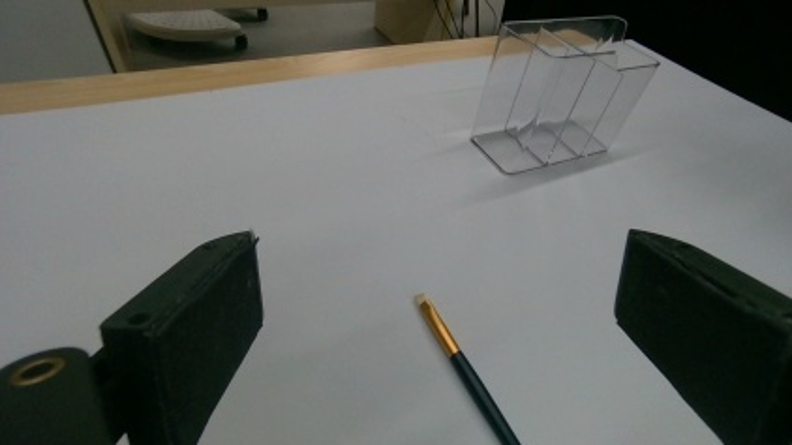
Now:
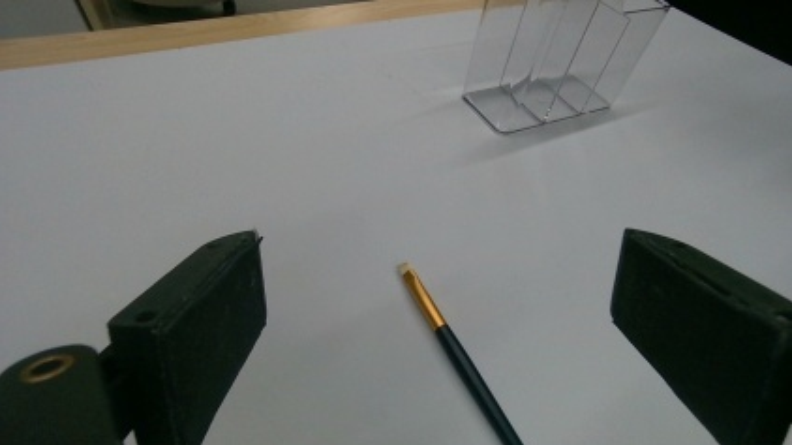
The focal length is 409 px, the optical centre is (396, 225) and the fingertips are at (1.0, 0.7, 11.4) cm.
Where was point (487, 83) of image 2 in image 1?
[493, 127]
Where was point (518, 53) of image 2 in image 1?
[524, 99]
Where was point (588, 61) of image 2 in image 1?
[587, 108]
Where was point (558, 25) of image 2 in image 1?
[560, 74]
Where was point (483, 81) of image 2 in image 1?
[490, 125]
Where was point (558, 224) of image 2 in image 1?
[561, 258]
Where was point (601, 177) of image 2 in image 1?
[600, 215]
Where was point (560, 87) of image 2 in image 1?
[561, 131]
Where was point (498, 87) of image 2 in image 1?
[503, 130]
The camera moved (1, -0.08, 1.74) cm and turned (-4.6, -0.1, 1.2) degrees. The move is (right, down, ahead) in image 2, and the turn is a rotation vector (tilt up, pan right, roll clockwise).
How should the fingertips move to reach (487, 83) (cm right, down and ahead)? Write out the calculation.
In image 1: (493, 127)
Lens distortion: small
With the camera's turn undone = (493, 127) rotated by (4.6, 0.1, -1.2) degrees = (494, 89)
Disparity in x = 494 - 487 = 7 px, too small to triangulate
Estimated depth ~ 30.6 cm
Right of the camera = (x - centre x) * depth / focal length = (487 - 396) * 30.6 / 409 = 6.8 cm
Down from the camera = (y - centre y) * depth / focal length = (83 - 225) * 30.6 / 409 = -10.6 cm
Offset = (right, down, depth) - fingertips = (6.8, -10.6, 30.6) - (1.0, 0.7, 11.4) = (5.8, -11.3, 19.2) cm
Between the fingers? no
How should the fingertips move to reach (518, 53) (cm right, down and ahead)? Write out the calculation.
In image 1: (524, 99)
Lens distortion: small
With the camera's turn undone = (524, 99) rotated by (4.6, 0.1, -1.2) degrees = (525, 59)
Disparity in x = 525 - 518 = 7 px, too small to triangulate
Estimated depth ~ 26.9 cm
Right of the camera = (x - centre x) * depth / focal length = (518 - 396) * 26.9 / 409 = 8.0 cm
Down from the camera = (y - centre y) * depth / focal length = (53 - 225) * 26.9 / 409 = -11.3 cm
Offset = (right, down, depth) - fingertips = (8.0, -11.3, 26.9) - (1.0, 0.7, 11.4) = (7.0, -12.0, 15.5) cm
Between the fingers? no
